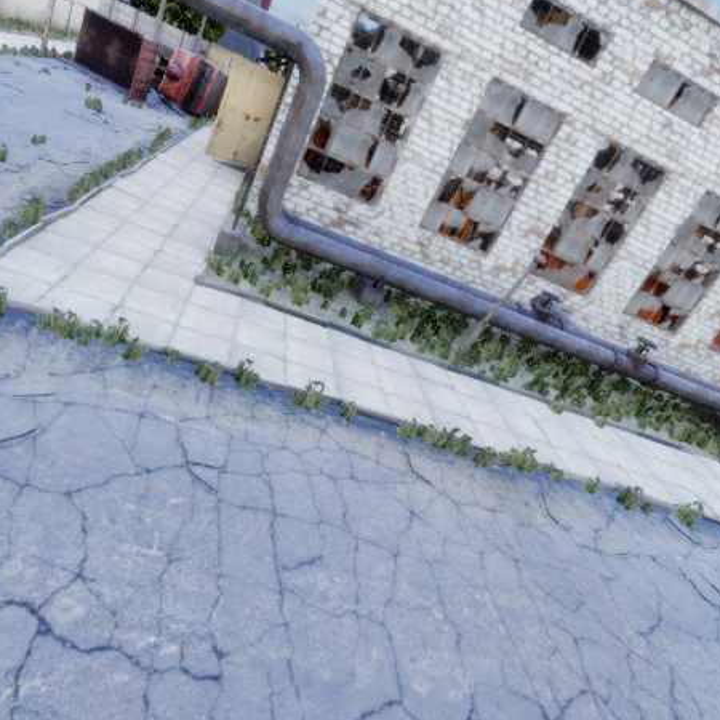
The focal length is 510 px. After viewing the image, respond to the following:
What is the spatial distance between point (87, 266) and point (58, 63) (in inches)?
964

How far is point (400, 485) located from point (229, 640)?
3.53m

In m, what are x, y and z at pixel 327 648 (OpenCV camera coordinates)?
(-0.32, 2.70, 5.11)

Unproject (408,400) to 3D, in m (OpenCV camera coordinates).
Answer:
(0.93, 0.75, 10.15)

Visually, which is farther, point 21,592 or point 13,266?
point 13,266

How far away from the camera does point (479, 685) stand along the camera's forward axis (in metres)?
5.54

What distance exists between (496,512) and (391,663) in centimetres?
352

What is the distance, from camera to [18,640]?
13.2ft

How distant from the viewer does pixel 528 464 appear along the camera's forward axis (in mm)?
9666

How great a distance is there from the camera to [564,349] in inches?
598

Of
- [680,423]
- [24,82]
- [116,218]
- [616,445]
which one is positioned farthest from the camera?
[24,82]

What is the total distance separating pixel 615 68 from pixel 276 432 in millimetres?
15887

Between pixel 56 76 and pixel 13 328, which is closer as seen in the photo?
pixel 13 328

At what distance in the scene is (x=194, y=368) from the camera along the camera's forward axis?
7695 mm

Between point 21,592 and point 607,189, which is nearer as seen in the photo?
point 21,592

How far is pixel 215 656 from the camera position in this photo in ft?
15.0

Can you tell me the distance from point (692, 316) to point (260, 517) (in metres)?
20.7

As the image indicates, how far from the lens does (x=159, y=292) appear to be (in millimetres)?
9466

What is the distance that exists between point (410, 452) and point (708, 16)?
54.5ft

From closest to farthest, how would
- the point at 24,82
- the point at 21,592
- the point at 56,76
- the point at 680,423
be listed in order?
1. the point at 21,592
2. the point at 680,423
3. the point at 24,82
4. the point at 56,76

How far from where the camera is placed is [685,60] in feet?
51.3

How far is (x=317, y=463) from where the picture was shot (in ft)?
24.1

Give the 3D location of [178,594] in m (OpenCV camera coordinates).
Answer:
(-1.68, 2.13, 4.88)
